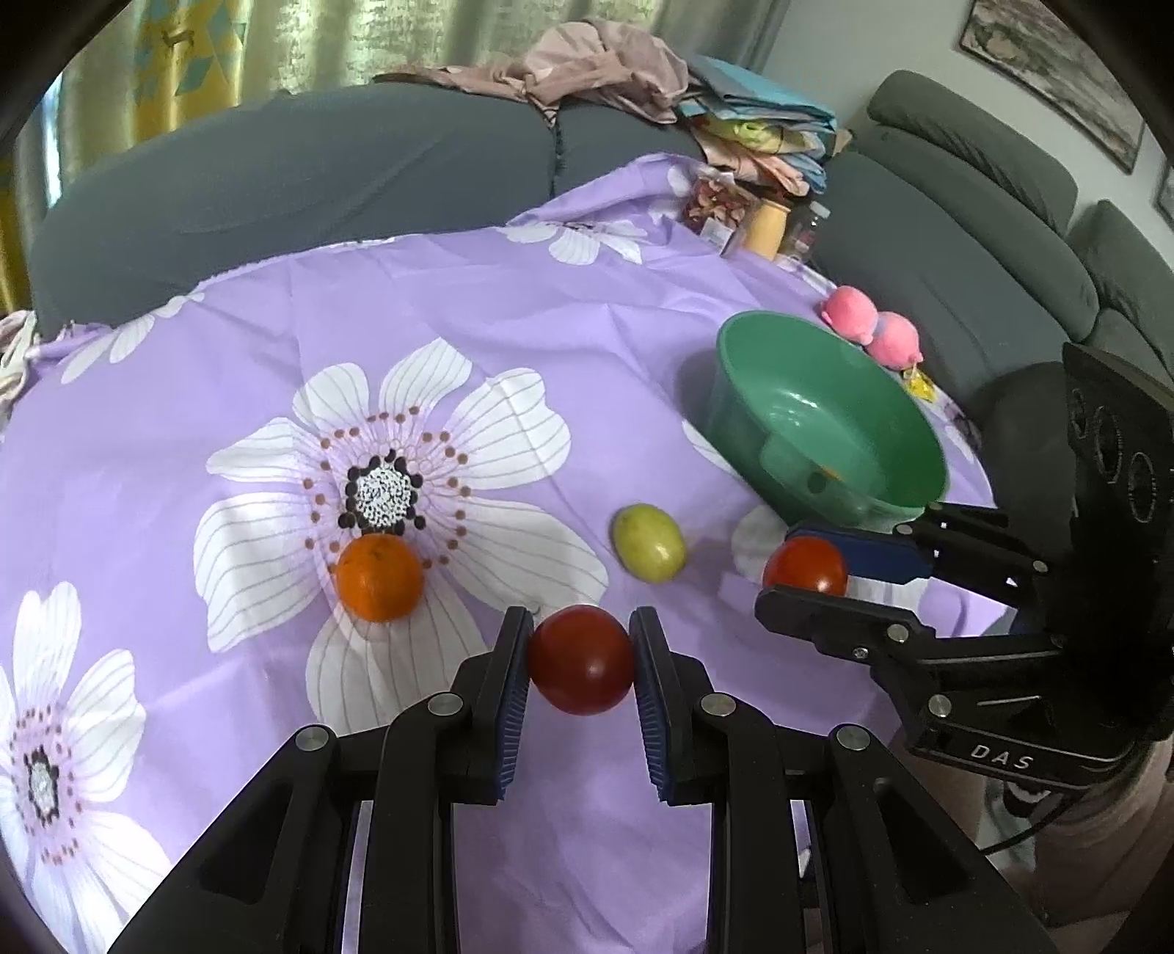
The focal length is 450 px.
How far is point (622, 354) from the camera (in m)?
0.358
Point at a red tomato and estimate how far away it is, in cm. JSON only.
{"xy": [582, 658], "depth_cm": 10.0}
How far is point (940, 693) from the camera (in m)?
0.083
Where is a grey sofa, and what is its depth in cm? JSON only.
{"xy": [293, 169], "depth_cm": 32.9}
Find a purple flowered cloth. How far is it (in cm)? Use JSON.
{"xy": [513, 352], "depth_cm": 31.3}
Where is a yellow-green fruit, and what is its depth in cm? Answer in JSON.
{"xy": [650, 543], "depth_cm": 22.6}
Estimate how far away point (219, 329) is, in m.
0.272
